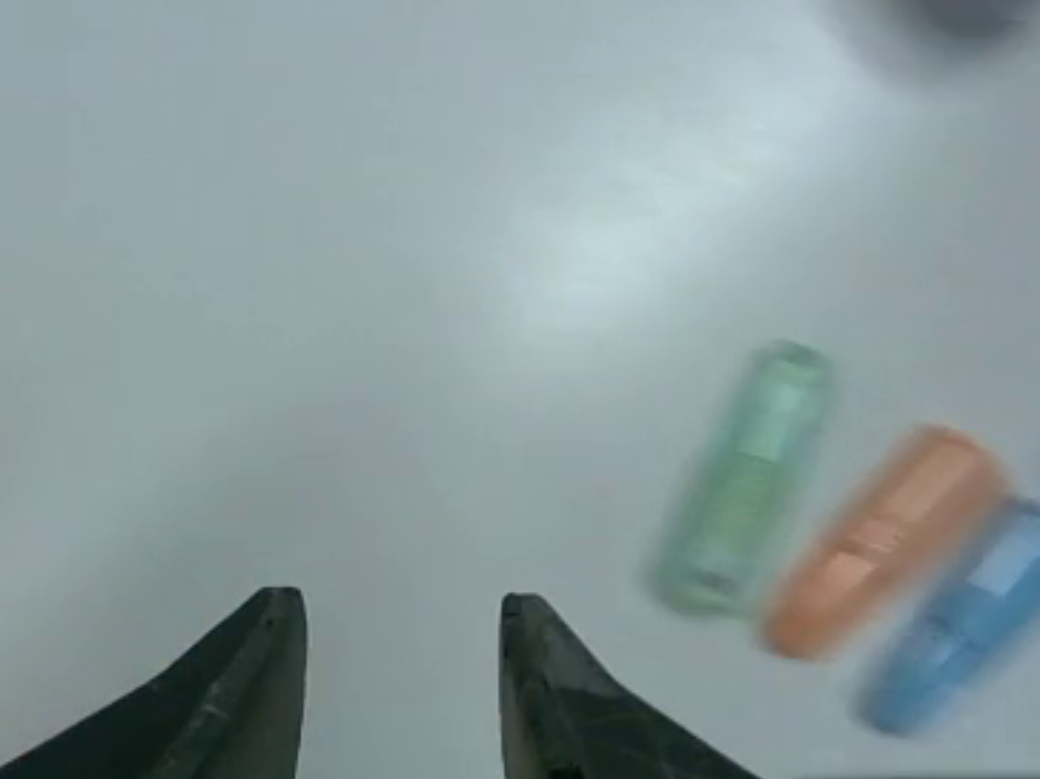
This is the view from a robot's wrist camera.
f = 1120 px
(1) What is the true length of the green capsule, not its size in pixels in cm?
Solution: approximately 8.7 cm
(2) What would you say the width of the green capsule is in cm?
Solution: approximately 2.8 cm
